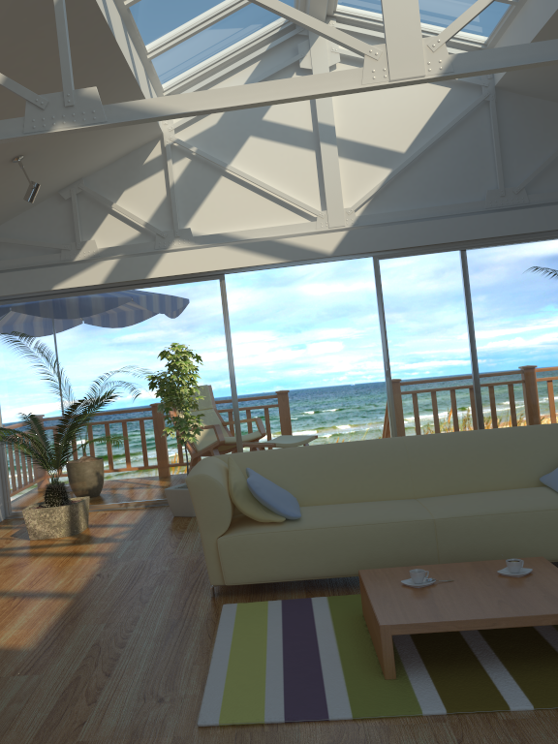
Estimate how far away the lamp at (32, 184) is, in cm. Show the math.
Edge pixels: (18, 154), (33, 203)
Physical size: about 37.6 cm
Apparent size = sqrt((33 - 18)^2 + (203 - 154)^2) = 51 px
Focal length: about 860 px
Distance from the camera = focal length * physical size / apparent size = 860 * 37.6 / 51 = 634.0 cm
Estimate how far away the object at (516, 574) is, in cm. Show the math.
Edge pixels: (496, 571), (532, 571)
Physical size: about 14.5 cm
Apparent size = 532 - 496 = 36 px
Distance from the camera = focal length * physical size / apparent size = 860 * 14.5 / 36 = 346.4 cm
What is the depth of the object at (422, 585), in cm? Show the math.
Edge pixels: (402, 583), (435, 582)
Physical size: about 13.9 cm
Apparent size = sqrt((435 - 402)^2 + (583 - 582)^2) = 33 px
Distance from the camera = focal length * physical size / apparent size = 860 * 13.9 / 33 = 362.2 cm
